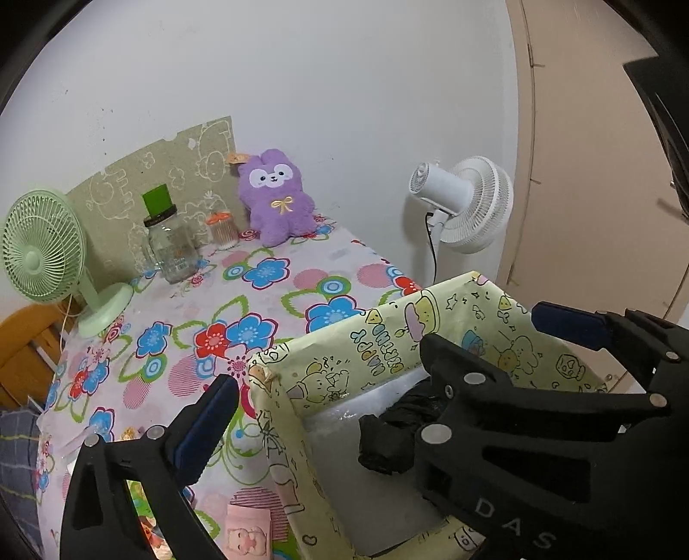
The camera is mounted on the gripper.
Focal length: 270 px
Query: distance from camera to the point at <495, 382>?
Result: 6.7 cm
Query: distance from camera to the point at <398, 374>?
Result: 22.3 cm
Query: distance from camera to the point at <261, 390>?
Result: 14.0 cm
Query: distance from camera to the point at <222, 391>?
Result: 9.4 cm
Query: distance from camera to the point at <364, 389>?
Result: 21.4 cm
